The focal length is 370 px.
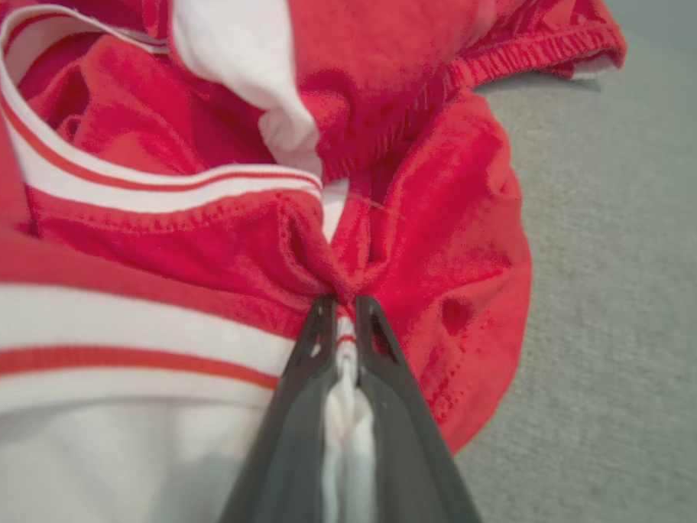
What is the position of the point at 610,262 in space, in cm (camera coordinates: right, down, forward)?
(9.1, 0.0, 12.6)

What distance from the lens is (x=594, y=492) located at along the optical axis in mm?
91

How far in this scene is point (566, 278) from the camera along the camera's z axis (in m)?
0.121

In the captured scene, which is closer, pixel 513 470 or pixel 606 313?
pixel 513 470

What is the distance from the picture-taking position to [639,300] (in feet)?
0.394

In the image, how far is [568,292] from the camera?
0.119 meters

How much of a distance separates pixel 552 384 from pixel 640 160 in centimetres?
11.8

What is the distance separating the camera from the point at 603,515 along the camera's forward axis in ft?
0.289

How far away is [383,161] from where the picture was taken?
0.125 meters

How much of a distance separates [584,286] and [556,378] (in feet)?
0.116

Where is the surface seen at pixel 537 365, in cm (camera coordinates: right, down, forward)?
(5.5, 3.0, 10.6)

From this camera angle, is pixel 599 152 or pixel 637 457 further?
pixel 599 152

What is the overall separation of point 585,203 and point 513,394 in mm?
84

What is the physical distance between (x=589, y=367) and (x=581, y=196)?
0.224 feet

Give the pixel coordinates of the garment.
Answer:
(173, 240)

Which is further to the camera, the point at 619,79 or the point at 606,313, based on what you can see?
the point at 619,79

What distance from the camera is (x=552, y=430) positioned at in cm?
9.7

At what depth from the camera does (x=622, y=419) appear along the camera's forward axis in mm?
100
